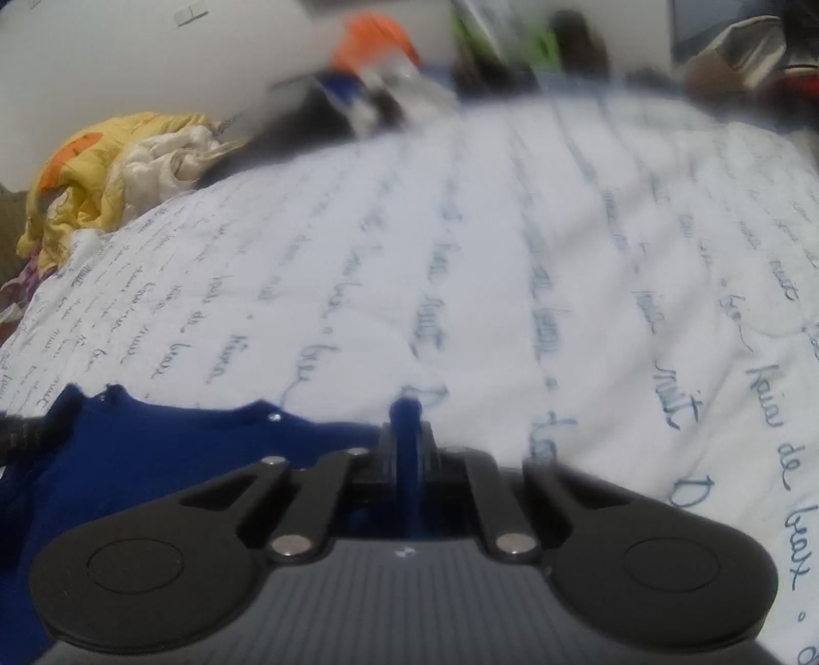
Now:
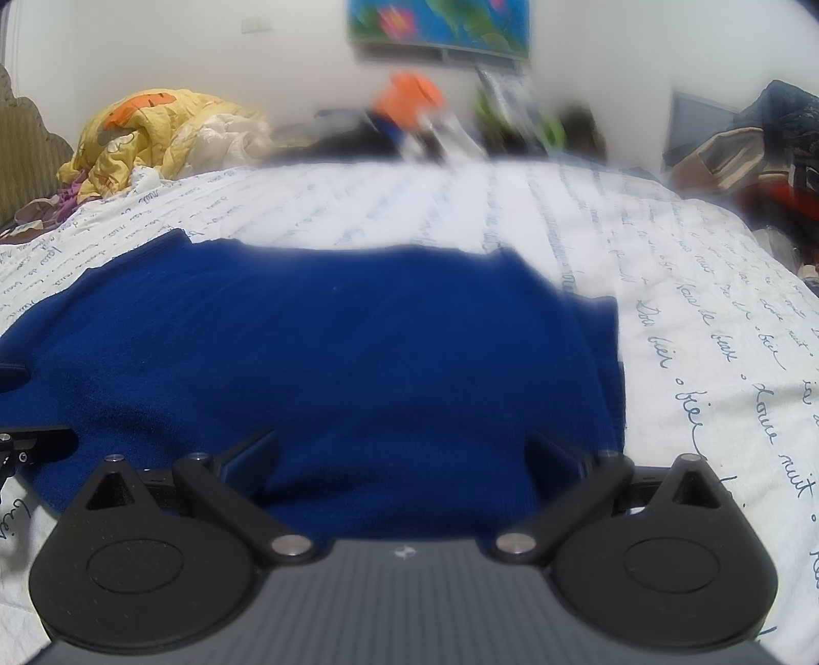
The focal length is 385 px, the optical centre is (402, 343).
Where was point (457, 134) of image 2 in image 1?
[415, 83]
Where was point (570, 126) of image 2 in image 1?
[563, 31]
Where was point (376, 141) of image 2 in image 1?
[322, 118]
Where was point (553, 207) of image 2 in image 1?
[543, 193]
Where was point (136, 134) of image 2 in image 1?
[70, 191]
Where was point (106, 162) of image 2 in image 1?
[50, 230]
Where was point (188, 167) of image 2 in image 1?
[129, 207]
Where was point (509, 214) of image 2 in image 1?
[469, 233]
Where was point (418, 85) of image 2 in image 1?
[377, 25]
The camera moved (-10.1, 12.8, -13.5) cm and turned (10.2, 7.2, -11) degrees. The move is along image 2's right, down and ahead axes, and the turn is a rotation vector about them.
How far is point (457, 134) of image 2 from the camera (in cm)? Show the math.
Match in image 1: (415, 83)
Lens distortion: too large to triangulate
Depth by eye ≈ 78.1 cm
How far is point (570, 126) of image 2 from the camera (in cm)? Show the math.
Match in image 1: (563, 31)
Lens distortion: too large to triangulate
Depth by eye ≈ 221.1 cm
